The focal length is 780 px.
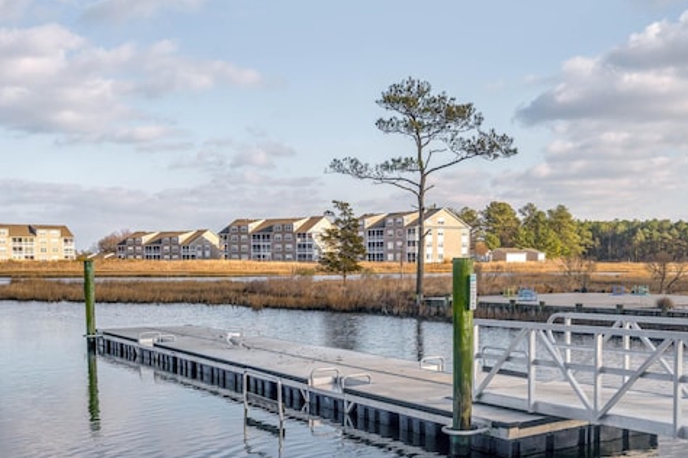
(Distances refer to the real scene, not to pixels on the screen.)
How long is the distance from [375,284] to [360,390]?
3366 cm

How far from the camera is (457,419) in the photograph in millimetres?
14319

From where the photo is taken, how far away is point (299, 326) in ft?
132

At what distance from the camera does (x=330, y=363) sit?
883 inches

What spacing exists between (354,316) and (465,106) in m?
13.6

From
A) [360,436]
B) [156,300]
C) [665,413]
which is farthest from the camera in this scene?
[156,300]

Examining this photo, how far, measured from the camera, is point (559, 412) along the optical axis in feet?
46.3

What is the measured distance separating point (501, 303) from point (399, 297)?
27.1 feet

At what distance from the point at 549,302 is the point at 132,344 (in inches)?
868

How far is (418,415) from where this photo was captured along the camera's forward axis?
15.9 meters

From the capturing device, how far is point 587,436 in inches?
589

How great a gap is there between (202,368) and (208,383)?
972 mm

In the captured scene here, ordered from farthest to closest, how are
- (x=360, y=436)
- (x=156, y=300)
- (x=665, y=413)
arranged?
1. (x=156, y=300)
2. (x=360, y=436)
3. (x=665, y=413)

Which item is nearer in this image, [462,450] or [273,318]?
[462,450]

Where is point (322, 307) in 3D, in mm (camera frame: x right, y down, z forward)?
(-1299, 4925, 48554)

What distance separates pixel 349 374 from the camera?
66.2 feet

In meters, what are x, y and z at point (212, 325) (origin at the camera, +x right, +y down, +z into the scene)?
(-6.93, 5.12, 41.57)

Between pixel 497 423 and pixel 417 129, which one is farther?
pixel 417 129

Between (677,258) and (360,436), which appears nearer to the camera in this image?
(360,436)

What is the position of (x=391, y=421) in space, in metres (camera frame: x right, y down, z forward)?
(1.03, 4.20, 16.89)

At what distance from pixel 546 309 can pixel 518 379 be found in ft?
64.2

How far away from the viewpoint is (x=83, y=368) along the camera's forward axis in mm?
27074

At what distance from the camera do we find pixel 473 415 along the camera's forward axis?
1496 centimetres
